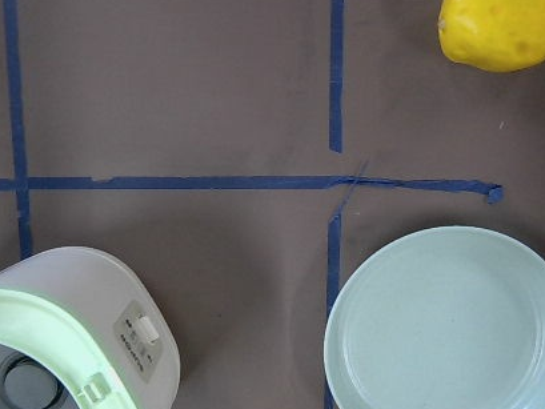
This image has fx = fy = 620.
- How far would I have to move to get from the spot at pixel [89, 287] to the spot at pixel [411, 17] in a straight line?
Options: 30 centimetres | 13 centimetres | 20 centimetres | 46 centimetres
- 30 centimetres
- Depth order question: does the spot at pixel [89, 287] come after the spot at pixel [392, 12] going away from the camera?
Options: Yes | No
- No
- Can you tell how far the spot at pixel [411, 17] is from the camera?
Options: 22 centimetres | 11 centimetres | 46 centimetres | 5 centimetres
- 46 centimetres
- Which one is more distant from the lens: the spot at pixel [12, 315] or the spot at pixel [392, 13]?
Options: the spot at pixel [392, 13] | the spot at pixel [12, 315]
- the spot at pixel [392, 13]
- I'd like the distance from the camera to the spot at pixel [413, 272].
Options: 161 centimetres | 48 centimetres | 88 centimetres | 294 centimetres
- 48 centimetres
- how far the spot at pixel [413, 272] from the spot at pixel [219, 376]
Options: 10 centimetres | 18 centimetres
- 18 centimetres
